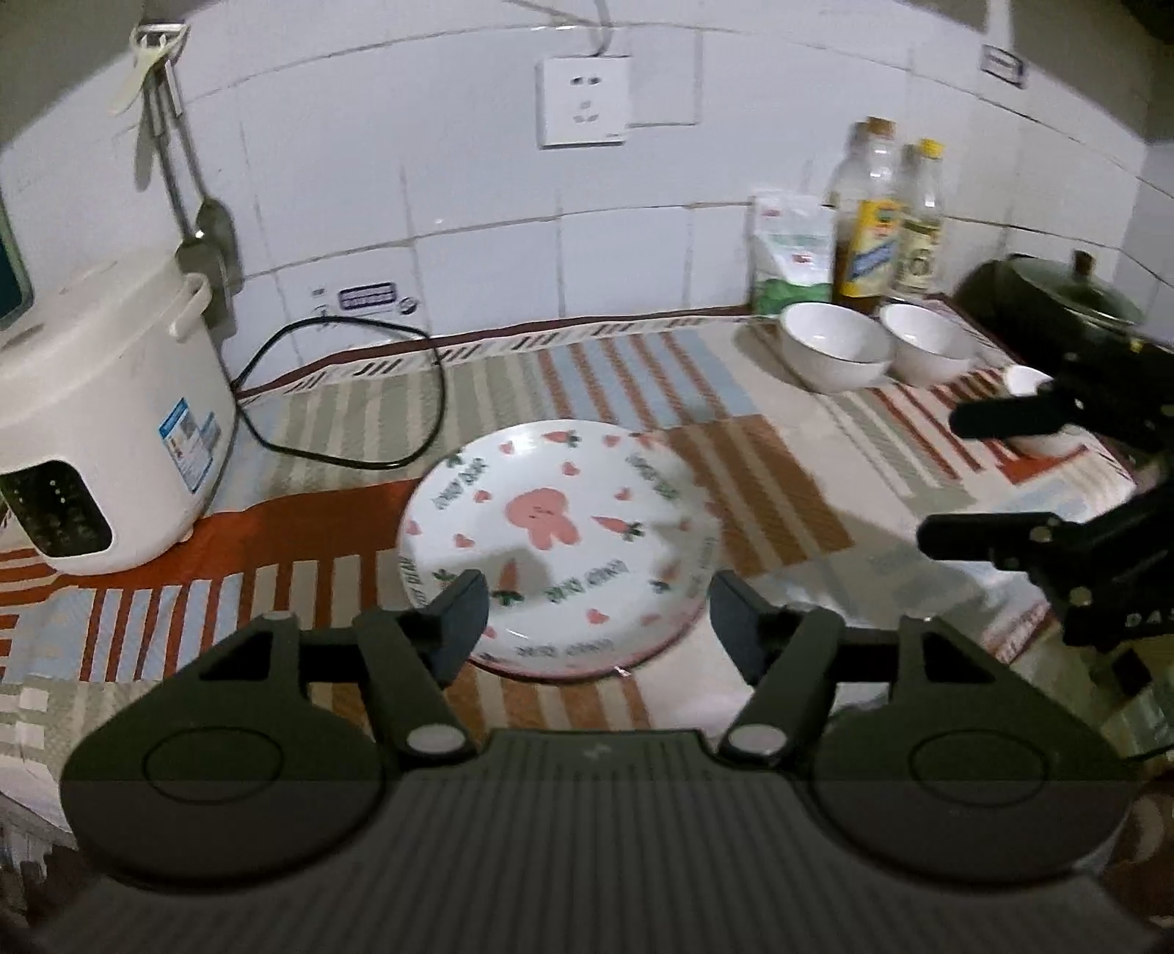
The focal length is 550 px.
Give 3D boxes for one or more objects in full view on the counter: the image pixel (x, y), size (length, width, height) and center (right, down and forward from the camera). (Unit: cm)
white plate: [595, 544], [19.3, 18.9, 4.3], [-1.5, 4.6, 35.5] cm

